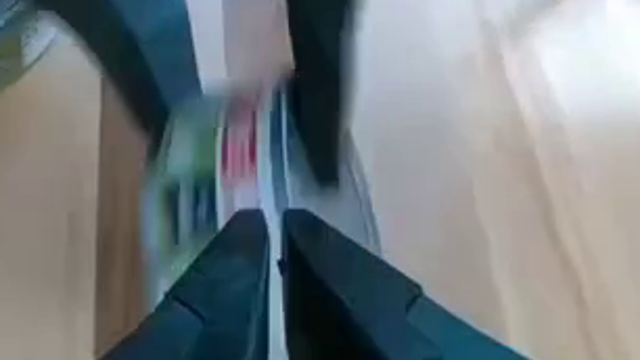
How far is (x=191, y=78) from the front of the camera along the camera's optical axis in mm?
181

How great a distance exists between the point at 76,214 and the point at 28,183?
0.02 m

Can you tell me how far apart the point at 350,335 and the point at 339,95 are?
0.327 feet

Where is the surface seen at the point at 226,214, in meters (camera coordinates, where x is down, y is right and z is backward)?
(0.007, -0.020, -0.145)

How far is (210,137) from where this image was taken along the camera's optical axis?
0.509ft

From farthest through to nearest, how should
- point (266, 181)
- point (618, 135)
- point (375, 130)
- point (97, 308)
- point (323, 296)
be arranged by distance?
point (618, 135), point (375, 130), point (97, 308), point (266, 181), point (323, 296)

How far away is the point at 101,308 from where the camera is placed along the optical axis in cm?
19.3

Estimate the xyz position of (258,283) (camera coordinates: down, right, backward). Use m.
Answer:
(0.012, -0.007, -0.079)

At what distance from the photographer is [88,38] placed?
0.16 meters

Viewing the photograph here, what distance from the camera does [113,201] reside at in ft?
0.67

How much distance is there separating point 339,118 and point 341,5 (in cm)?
3.0

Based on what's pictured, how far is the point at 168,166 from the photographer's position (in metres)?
0.16

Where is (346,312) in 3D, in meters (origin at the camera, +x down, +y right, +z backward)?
(0.014, 0.002, -0.073)

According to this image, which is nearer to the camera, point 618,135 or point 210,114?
point 210,114

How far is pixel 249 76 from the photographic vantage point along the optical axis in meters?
0.24

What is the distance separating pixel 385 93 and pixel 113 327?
5.05 inches

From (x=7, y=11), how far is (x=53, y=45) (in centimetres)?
3.5

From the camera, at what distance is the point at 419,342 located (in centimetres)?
6.8

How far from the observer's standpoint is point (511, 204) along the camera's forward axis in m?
0.25

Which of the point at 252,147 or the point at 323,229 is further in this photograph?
the point at 252,147

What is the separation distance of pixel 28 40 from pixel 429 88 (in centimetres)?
14.6

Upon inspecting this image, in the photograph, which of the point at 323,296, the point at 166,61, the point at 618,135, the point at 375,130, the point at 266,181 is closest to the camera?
the point at 323,296

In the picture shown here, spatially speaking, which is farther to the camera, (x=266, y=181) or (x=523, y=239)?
(x=523, y=239)
